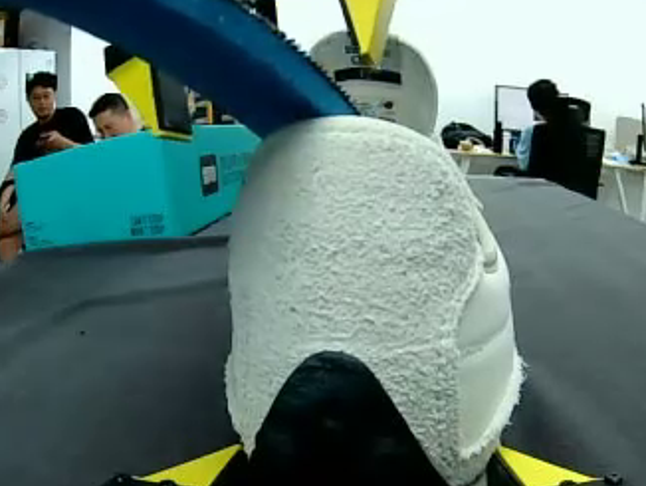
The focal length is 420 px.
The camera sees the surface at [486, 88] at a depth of 2.943 m.
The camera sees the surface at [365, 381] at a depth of 0.072 m.
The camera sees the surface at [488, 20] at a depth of 2.800 m.
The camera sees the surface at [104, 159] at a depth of 0.474 m.
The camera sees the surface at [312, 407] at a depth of 0.072 m.
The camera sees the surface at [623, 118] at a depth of 2.692 m.
